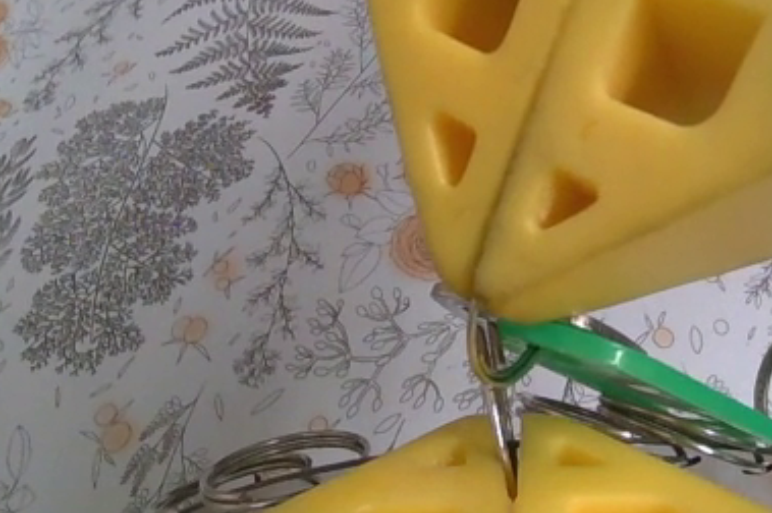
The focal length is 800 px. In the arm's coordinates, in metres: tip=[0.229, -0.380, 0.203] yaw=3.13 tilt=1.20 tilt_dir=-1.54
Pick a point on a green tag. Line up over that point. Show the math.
Green tag: at (642, 377)
Where the gripper would land: (513, 454)
Error right in the image: about 0.016 m
Error up in the image: about 0.004 m
Image right, in the arm's axes = (cos(yaw), sin(yaw)) = (cos(3.13), sin(3.13)) = (-1.000, 0.012)
Image up, in the arm's axes = (-sin(yaw), cos(yaw)) = (-0.012, -1.000)
Move = error right * image right + error up * image up = 0.016 * (-1.000, 0.012) + 0.004 * (-0.012, -1.000) = (-0.016, -0.004) m
Target = tip + move = (0.229, -0.380) + (-0.016, -0.004) = (0.213, -0.384) m
Distance to move = sqrt((-0.016)^2 + (-0.004)^2) = 0.016 m
Lined up before moving (within 0.02 m)? 0.016 < 0.02, so yes
